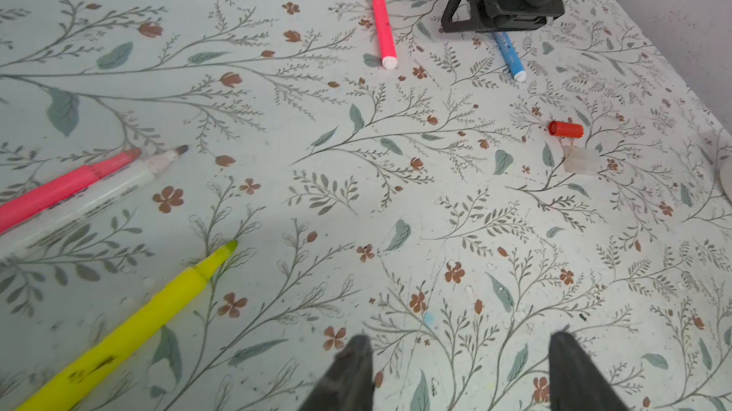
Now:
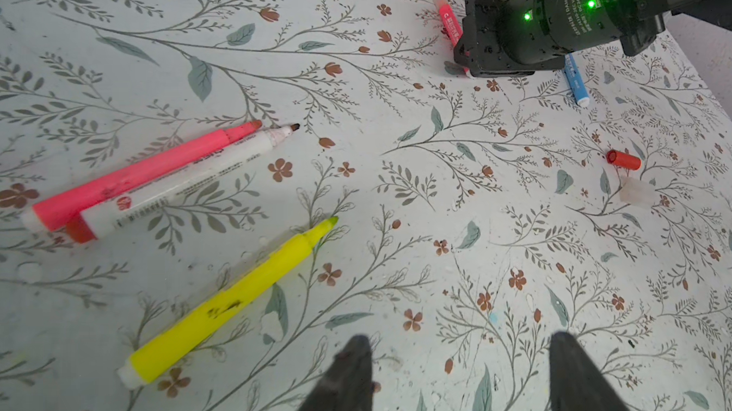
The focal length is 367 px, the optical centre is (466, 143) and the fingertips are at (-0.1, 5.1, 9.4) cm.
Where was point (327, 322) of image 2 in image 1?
[230, 358]
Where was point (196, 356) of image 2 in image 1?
out of view
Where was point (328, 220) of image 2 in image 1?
[225, 246]
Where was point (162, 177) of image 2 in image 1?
[8, 231]
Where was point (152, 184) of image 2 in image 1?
out of view
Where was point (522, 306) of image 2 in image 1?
[461, 300]
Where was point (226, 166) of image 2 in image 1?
[92, 206]
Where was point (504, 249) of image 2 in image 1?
[439, 243]
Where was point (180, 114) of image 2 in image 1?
[38, 155]
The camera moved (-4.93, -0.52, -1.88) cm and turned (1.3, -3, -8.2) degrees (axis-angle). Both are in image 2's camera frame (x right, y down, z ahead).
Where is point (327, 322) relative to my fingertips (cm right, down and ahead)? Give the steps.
Match in image 1: (230, 358)
Lens distortion: small
Corrected for the turn = (230, 358) rotated by (-1.3, 3, 8.2) degrees = (226, 328)
Disparity in x = 226 - 327 = -101 px
Pixels from centre = 226 - 466 = -240 px
Depth = (focal length * move right - pixels from centre * move ahead) / disparity = (367 * (-4.93) - (-240) * (-1.88)) / (-101) = (-1809.31 - 451.2) / (-101) = -2260.51 / (-101) = 22.4 cm
Right of the camera ≈ -8.4 cm
Down from the camera ≈ 10.2 cm
From the fingertips = (right, down, depth) - fingertips = (-8.4, 10.2, 22.4) - (-0.1, 5.1, 9.4) = (-8.3, 5.1, 13.0) cm
Is that point where the fingertips would close? no
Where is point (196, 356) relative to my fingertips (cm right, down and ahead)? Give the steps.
Match in image 1: out of view, so can't triangulate
Depth ≈ 19.4 cm
Right of the camera ≈ -14.2 cm
Down from the camera ≈ 10.6 cm
From the fingertips = (right, down, depth) - fingertips = (-14.2, 10.6, 19.4) - (-0.1, 5.1, 9.4) = (-14.1, 5.5, 10.0) cm
Is that point where the fingertips would close? no
